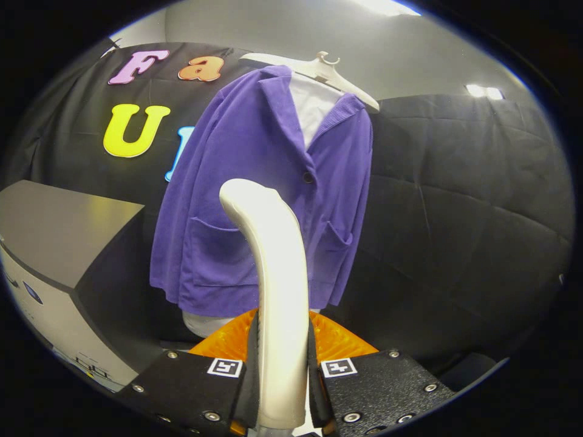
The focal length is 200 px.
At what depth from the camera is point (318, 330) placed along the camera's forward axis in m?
0.100

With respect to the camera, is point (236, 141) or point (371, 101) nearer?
point (236, 141)

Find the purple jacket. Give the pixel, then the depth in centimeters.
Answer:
[254,145], 31.7 centimeters

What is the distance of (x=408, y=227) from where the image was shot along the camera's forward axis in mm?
714

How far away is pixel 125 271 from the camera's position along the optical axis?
23.8 cm

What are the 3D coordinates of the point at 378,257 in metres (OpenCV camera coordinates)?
(0.389, 0.193, 0.817)

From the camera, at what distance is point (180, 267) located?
1.055 ft

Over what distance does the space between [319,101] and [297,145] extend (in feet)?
0.528

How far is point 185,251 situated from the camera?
1.030 feet

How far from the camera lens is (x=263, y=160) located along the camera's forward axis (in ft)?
1.079

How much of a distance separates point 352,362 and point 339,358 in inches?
0.49

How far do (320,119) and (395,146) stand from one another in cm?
67.7

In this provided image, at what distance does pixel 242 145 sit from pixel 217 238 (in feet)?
0.623

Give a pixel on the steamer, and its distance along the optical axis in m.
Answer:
[277,304], 0.104 m

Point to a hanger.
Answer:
(333, 72)

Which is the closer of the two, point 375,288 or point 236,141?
point 236,141

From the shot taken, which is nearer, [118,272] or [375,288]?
[118,272]

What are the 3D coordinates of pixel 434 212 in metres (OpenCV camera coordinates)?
(0.546, -0.032, 0.618)

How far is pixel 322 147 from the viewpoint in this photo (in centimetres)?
35.9

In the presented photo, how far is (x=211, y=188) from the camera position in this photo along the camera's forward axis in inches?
12.17
